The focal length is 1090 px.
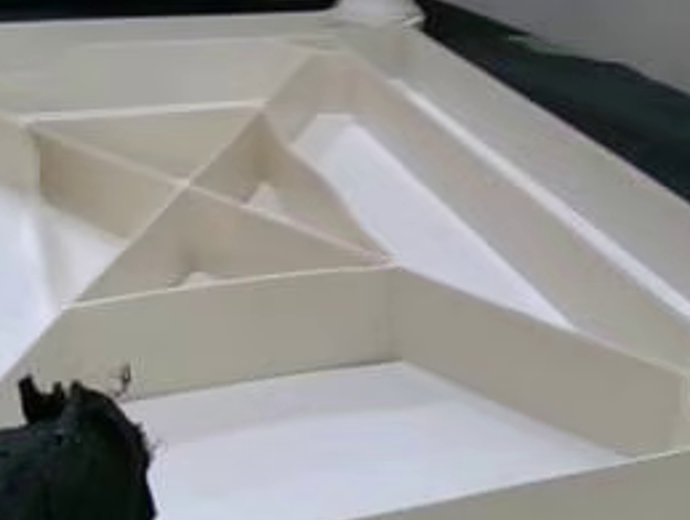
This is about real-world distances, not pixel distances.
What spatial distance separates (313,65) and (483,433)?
0.29m

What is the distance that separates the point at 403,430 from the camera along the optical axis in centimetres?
28.7

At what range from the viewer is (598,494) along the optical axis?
0.21m

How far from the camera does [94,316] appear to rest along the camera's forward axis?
0.28 metres

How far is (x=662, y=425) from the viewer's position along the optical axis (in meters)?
0.28

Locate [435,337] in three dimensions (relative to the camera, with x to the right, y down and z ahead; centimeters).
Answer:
(2.6, 2.2, 31.2)

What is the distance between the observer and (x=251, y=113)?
444mm

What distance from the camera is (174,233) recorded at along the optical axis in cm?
35.2

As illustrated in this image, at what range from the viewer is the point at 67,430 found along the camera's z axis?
9.2 cm

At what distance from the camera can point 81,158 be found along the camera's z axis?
0.39 metres

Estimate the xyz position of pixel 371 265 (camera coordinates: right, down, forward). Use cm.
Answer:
(0.8, 0.2, 31.7)

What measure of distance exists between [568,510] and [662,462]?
0.02m

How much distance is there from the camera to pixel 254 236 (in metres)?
0.35

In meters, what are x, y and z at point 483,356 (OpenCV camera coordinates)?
(0.039, 0.027, 0.305)
